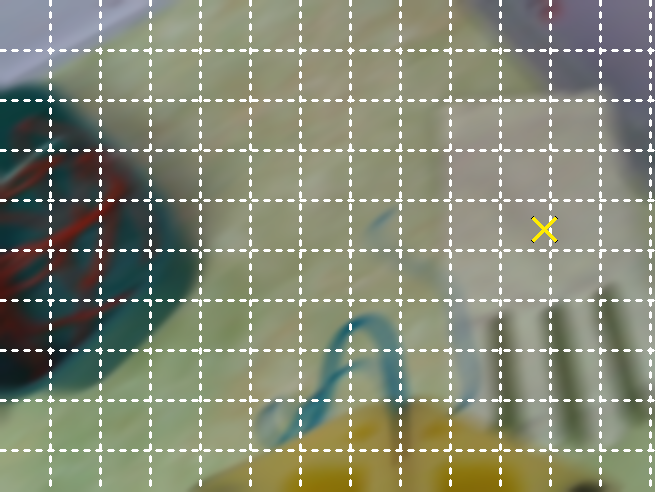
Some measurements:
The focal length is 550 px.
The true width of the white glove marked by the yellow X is 136 mm.
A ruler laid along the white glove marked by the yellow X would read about 246 mm.
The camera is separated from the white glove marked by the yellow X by 381 mm.
